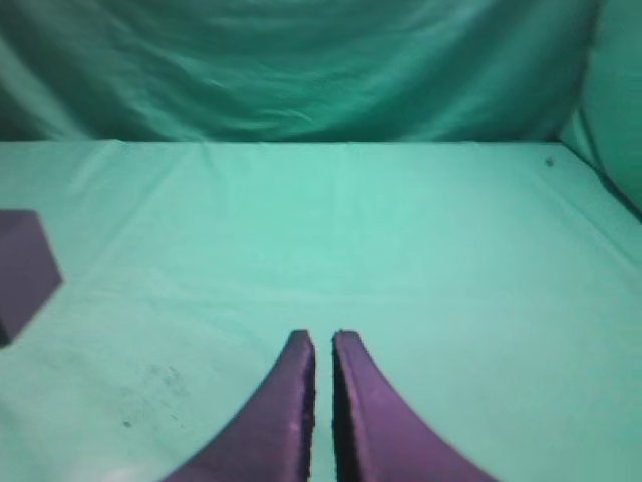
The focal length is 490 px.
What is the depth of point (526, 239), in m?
0.488
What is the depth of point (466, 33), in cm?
66.0
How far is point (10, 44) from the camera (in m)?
0.711
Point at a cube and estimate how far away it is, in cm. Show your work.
Pixel: (25, 264)
Edge pixels: (31, 211), (31, 319)
Size in the image = 319 - 211 = 108 px
Physical size ≈ 9.0 cm
Depth = focal length · physical size / size in the image = 490 · 9.0 / 108 = 40.8 cm
